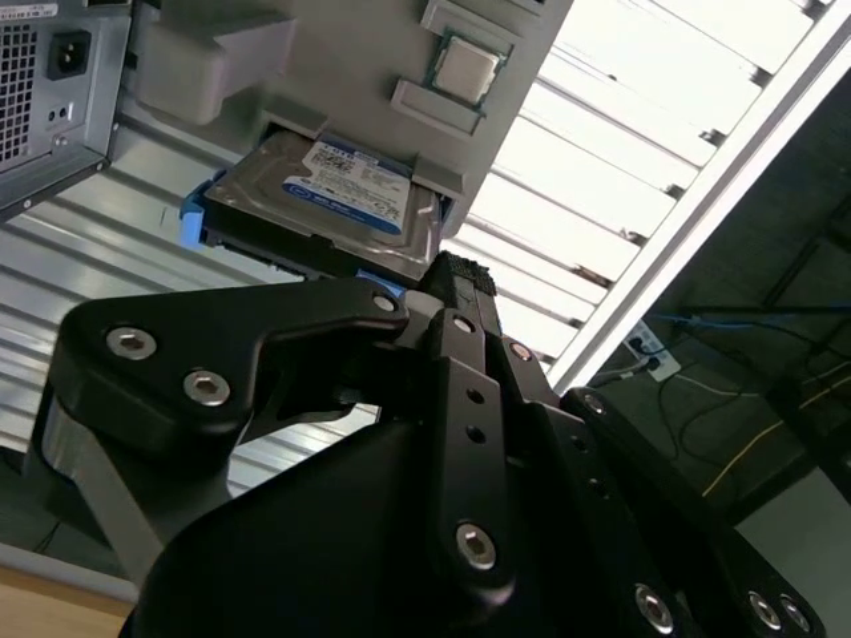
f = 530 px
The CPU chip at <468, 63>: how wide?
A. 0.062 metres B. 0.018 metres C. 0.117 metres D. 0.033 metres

D

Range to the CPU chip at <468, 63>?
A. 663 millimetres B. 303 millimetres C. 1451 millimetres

B

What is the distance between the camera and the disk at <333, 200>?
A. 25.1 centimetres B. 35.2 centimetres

A

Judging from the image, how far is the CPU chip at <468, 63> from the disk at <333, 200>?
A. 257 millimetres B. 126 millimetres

B

